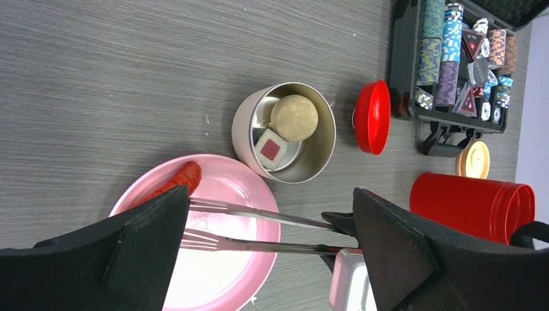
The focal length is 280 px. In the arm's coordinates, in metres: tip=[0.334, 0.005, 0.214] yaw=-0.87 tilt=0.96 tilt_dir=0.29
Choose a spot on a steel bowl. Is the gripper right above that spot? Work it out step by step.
Steel bowl: pixel (249, 120)
Going straight down, the gripper lands at: (195, 171)
Offset right in the picture: about 0.050 m
Offset up in the picture: about 0.053 m
Picture right, in the arm's axes = (cos(yaw), sin(yaw)) = (cos(-0.87), sin(-0.87)) = (0.645, -0.764)
Picture up, in the arm's axes = (-sin(yaw), cos(yaw)) = (0.764, 0.645)
Move = offset right * picture right + offset up * picture up = 0.050 * (0.645, -0.764) + 0.053 * (0.764, 0.645) = (0.073, -0.004) m
Target = tip + move = (0.334, 0.005) + (0.073, -0.004) = (0.407, 0.001) m
Length of the move = sqrt(0.073^2 + (-0.004)^2) = 0.073 m
Lined up (within 0.02 m)? 0.073 >= 0.02, so no
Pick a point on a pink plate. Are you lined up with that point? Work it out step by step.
Pink plate: pixel (223, 285)
Going straight down, the gripper lands at: (195, 171)
Offset right in the picture: about 0.044 m
Offset up in the picture: about -0.147 m
Picture right, in the arm's axes = (cos(yaw), sin(yaw)) = (cos(-0.87), sin(-0.87)) = (0.645, -0.764)
Picture up, in the arm's axes = (-sin(yaw), cos(yaw)) = (0.764, 0.645)
Move = offset right * picture right + offset up * picture up = 0.044 * (0.645, -0.764) + (-0.147) * (0.764, 0.645) = (-0.084, -0.128) m
Target = tip + move = (0.334, 0.005) + (-0.084, -0.128) = (0.250, -0.123) m
Length of the move = sqrt((-0.084)^2 + (-0.128)^2) = 0.153 m
Lined up (within 0.02 m)? 0.153 >= 0.02, so no
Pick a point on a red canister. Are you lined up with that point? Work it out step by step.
Red canister: pixel (472, 204)
Going straight down, the gripper lands at: (195, 171)
Offset right in the picture: about 0.419 m
Offset up in the picture: about -0.062 m
Picture right, in the arm's axes = (cos(yaw), sin(yaw)) = (cos(-0.87), sin(-0.87)) = (0.645, -0.764)
Picture up, in the arm's axes = (-sin(yaw), cos(yaw)) = (0.764, 0.645)
Move = offset right * picture right + offset up * picture up = 0.419 * (0.645, -0.764) + (-0.062) * (0.764, 0.645) = (0.223, -0.360) m
Target = tip + move = (0.334, 0.005) + (0.223, -0.360) = (0.557, -0.355) m
Length of the move = sqrt(0.223^2 + (-0.360)^2) = 0.423 m
Lined up (within 0.02 m)? 0.423 >= 0.02, so no
